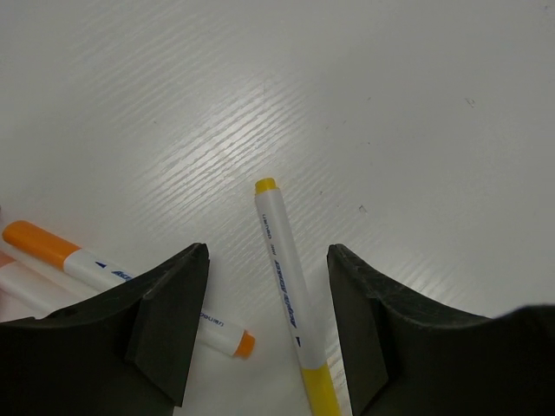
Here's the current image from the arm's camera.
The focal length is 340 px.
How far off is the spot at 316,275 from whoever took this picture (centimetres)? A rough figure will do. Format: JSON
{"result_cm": 17}
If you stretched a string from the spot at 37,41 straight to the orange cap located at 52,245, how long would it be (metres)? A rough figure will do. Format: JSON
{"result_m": 0.10}
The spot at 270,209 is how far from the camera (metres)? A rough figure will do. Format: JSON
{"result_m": 0.16}
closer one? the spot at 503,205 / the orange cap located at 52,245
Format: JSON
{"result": "orange cap located at 52,245"}
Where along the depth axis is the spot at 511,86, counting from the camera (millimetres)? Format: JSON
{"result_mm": 197}
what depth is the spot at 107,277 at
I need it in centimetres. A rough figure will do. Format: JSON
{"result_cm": 15}
